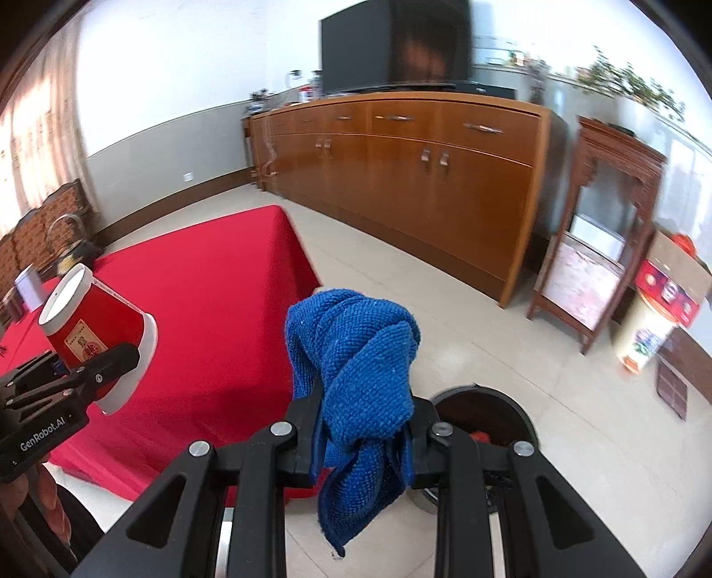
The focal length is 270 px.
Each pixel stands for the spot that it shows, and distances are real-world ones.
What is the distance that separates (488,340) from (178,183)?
2.973 m

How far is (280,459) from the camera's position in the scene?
0.222ft

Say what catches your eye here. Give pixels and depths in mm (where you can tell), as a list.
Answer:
- small wooden stand (625, 151)
- long wooden sideboard (423, 178): 1009 mm
- cardboard box (672, 285)
- round dark bin (485, 414): 483 mm
- crumpled blue cloth (356, 378): 84 mm
- dark television (392, 45)

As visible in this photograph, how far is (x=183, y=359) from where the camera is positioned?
0.850 ft

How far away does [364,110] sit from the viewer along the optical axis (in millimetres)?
1034

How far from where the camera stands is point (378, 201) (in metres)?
1.281

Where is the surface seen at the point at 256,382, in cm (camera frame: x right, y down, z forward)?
(-9.7, 7.2, 23.9)

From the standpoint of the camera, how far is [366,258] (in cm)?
128.7

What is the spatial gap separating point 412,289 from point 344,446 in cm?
104.4

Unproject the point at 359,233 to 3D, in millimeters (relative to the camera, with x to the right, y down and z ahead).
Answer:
(1, -413, 1500)

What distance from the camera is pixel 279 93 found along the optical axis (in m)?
1.973

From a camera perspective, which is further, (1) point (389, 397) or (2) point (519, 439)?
(2) point (519, 439)

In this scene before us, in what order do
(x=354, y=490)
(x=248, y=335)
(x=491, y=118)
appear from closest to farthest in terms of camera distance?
(x=354, y=490) → (x=248, y=335) → (x=491, y=118)

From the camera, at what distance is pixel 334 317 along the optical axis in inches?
4.14

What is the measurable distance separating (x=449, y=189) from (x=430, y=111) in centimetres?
32.3

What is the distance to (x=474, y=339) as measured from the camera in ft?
2.885

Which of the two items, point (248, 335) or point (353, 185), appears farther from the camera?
point (353, 185)

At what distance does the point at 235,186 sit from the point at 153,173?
0.969 metres
